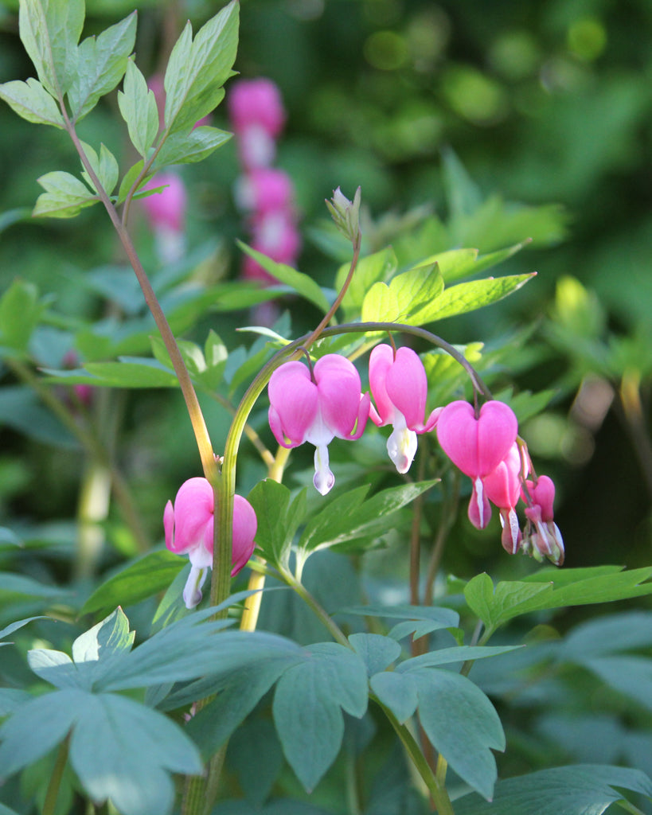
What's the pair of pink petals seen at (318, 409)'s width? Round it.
1 inch.
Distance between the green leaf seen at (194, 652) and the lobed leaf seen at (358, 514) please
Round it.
3 inches.
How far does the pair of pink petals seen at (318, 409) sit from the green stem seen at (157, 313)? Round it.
2 inches.
